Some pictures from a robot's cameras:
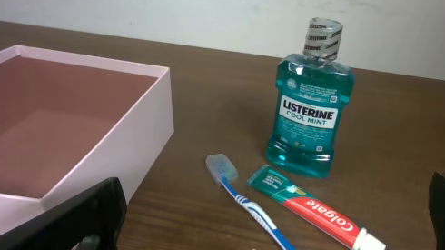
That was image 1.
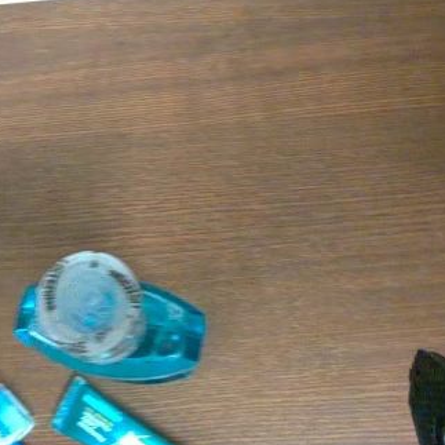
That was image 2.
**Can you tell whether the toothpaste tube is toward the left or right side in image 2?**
left

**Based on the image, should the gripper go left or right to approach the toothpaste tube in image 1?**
right

